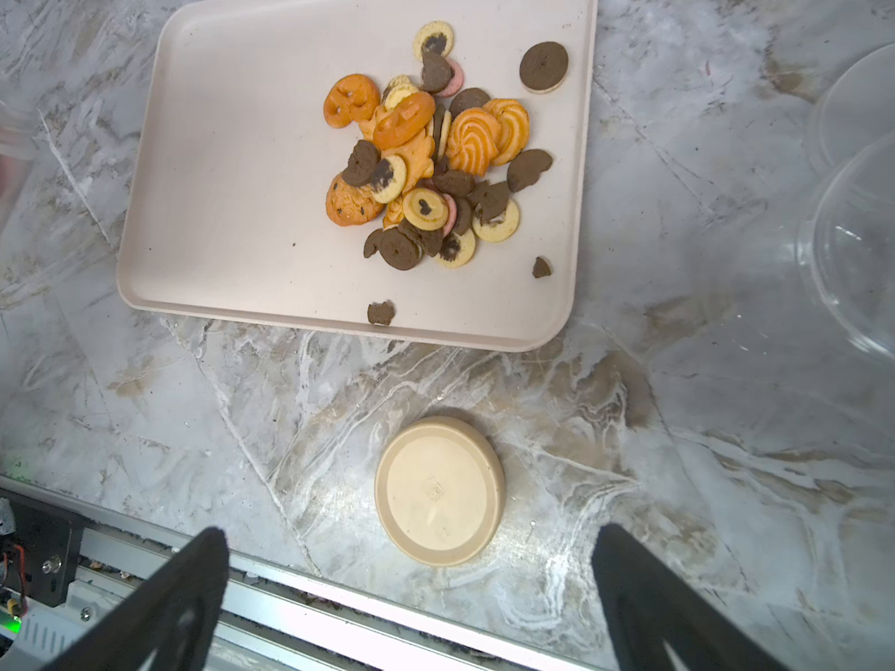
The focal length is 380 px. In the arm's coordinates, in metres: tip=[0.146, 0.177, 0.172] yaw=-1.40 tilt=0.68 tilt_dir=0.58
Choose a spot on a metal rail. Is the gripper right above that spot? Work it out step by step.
Metal rail: at (289, 592)
Where the gripper would land: (486, 455)
Error right in the image ≈ -0.147 m
Error up in the image ≈ -0.100 m
Image right, in the arm's axes = (cos(yaw), sin(yaw)) = (cos(-1.40), sin(-1.40)) = (0.170, -0.985)
Image up, in the arm's axes = (-sin(yaw), cos(yaw)) = (0.985, 0.170)
Move = error right × image right + error up × image up = -0.147 × (0.170, -0.985) + (-0.100) × (0.985, 0.170) = (-0.123, 0.128) m
Target = tip + move = (0.146, 0.177) + (-0.123, 0.128) = (0.023, 0.305) m
Distance to move = √((-0.123)² + 0.128²) = 0.178 m
Lined up (within 0.02 m)? 0.178 ≥ 0.02, so no
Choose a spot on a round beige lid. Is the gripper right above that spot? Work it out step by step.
Round beige lid: at (439, 491)
Where the gripper would land: (486, 455)
Error right in the image ≈ -0.029 m
Error up in the image ≈ -0.022 m
Image right, in the arm's axes = (cos(yaw), sin(yaw)) = (cos(-1.40), sin(-1.40)) = (0.170, -0.985)
Image up, in the arm's axes = (-sin(yaw), cos(yaw)) = (0.985, 0.170)
Move = error right × image right + error up × image up = -0.029 × (0.170, -0.985) + (-0.022) × (0.985, 0.170) = (-0.027, 0.025) m
Target = tip + move = (0.146, 0.177) + (-0.027, 0.025) = (0.119, 0.202) m
Distance to move = √((-0.027)² + 0.025²) = 0.037 m
Lined up (within 0.02 m)? 0.037 ≥ 0.02, so no
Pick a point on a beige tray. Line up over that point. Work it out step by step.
Beige tray: at (242, 168)
Where the gripper would land: (486, 455)
Error right in the image ≈ -0.202 m
Error up in the image ≈ 0.210 m
Image right, in the arm's axes = (cos(yaw), sin(yaw)) = (cos(-1.40), sin(-1.40)) = (0.170, -0.985)
Image up, in the arm's axes = (-sin(yaw), cos(yaw)) = (0.985, 0.170)
Move = error right × image right + error up × image up = -0.202 × (0.170, -0.985) + 0.210 × (0.985, 0.170) = (0.173, 0.235) m
Target = tip + move = (0.146, 0.177) + (0.173, 0.235) = (0.319, 0.412) m
Distance to move = √(0.173² + 0.235²) = 0.292 m
Lined up to begin with (within 0.02 m)? 0.292 ≥ 0.02, so no
